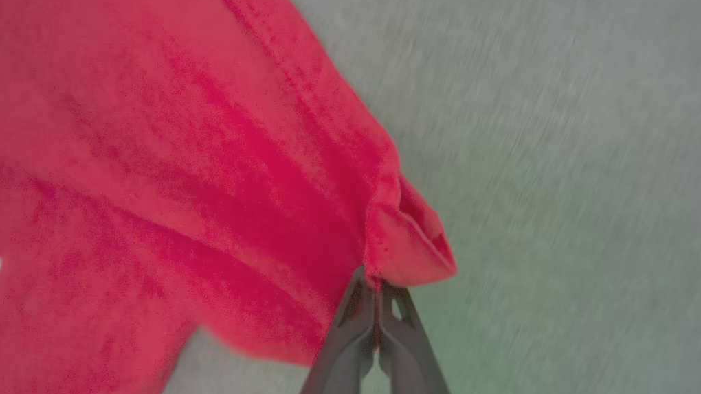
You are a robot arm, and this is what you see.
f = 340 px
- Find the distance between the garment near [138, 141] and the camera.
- The depth is 0.136 m.
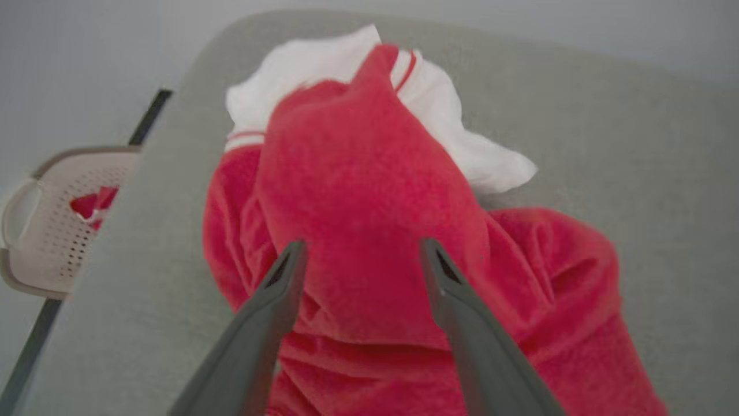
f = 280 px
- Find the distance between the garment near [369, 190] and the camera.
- The depth is 0.129 m.
